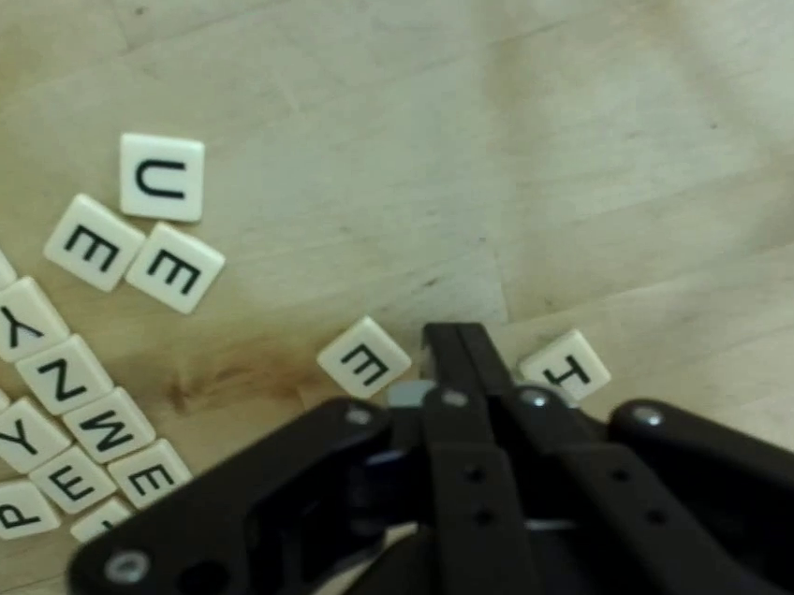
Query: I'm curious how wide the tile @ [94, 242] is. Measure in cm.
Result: About 1.9cm, judging by the image.
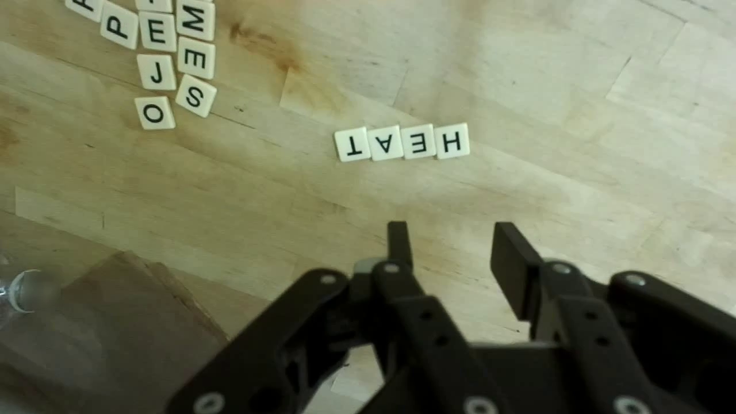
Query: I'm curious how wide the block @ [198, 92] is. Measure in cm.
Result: About 1.9cm, judging by the image.
